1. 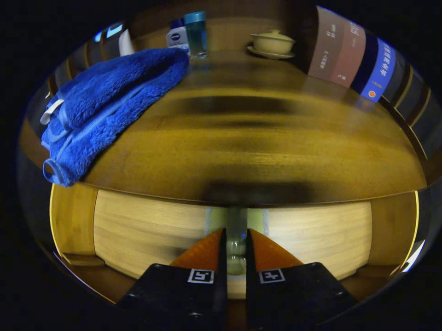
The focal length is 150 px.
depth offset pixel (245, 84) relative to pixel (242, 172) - 0.047 m.
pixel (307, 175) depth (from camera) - 0.075 m.
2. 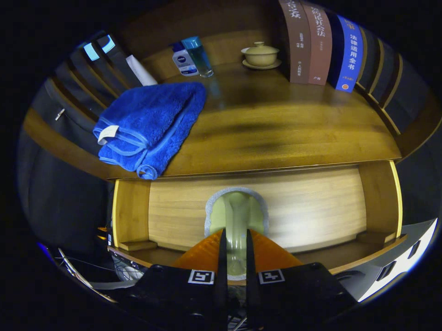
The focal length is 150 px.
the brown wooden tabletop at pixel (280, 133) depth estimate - 0.180 m.
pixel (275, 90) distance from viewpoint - 0.216 m.
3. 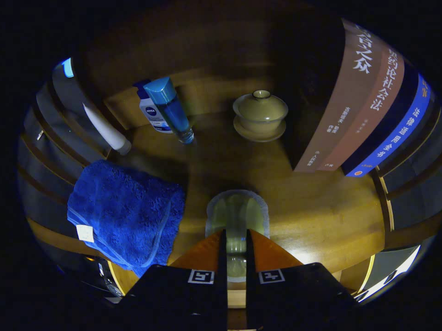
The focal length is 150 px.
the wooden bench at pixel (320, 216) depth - 0.155 m.
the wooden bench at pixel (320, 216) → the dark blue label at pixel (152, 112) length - 0.318 m.
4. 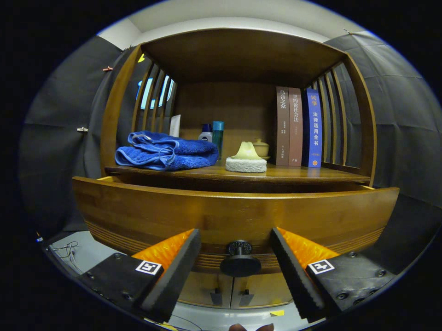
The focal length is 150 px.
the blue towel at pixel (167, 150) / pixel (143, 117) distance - 0.214 m.
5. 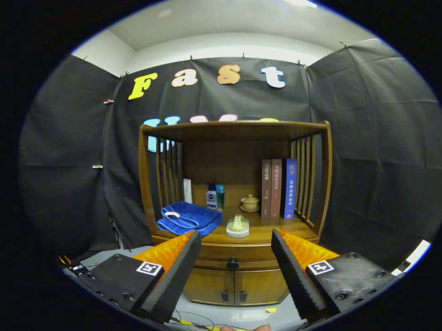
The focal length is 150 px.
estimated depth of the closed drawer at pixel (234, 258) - 0.360 m.
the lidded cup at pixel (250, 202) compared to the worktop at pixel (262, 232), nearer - The worktop.
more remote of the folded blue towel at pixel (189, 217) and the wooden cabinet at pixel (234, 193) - The wooden cabinet.
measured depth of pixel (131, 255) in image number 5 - 1.017 m.
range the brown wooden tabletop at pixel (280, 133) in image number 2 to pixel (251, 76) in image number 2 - 0.176 m.
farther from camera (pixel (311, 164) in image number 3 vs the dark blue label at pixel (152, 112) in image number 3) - The dark blue label at pixel (152, 112) in image number 3.
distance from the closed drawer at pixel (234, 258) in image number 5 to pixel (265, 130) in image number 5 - 0.456 m.
